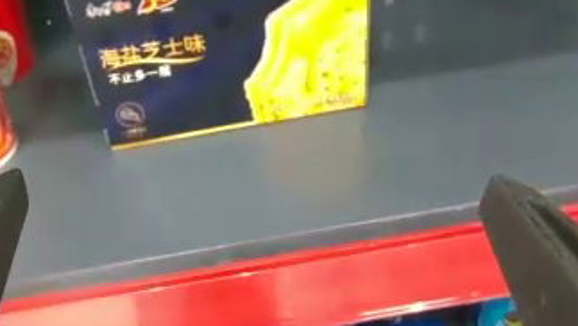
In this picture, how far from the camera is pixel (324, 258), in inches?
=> roughly 11.2 in
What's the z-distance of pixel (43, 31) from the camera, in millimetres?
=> roughly 476 mm
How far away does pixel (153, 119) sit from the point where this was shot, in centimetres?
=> roughly 34.3 cm
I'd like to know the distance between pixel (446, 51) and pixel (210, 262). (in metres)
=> roughly 0.238 m
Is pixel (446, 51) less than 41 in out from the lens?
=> yes
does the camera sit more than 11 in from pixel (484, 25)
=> yes
